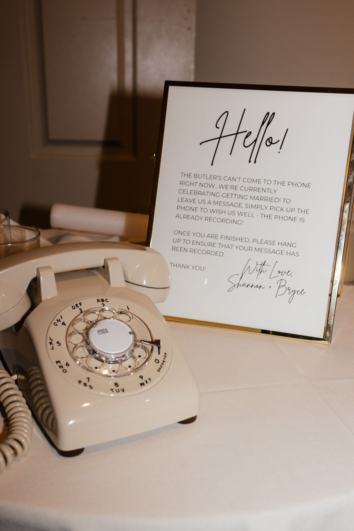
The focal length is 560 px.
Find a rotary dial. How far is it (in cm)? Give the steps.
Position in the image: (110, 341)
Edge pixels: (66, 334), (159, 345)
Apparent size = sqrt((159 - 66)^2 + (345 - 334)^2) = 94 px
True size ≈ 7.9 cm
Depth = focal length * true size / apparent size = 560 * 7.9 / 94 = 47.1 cm
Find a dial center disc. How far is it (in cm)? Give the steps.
Position in the image: (111, 336)
Edge pixels: (88, 334), (133, 339)
Apparent size = sqrt((133 - 88)^2 + (339 - 334)^2) = 45 px
True size ≈ 3.8 cm
Depth = focal length * true size / apparent size = 560 * 3.8 / 45 = 47.3 cm
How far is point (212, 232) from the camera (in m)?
0.630
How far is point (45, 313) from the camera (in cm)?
48.9
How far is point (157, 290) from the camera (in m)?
0.575
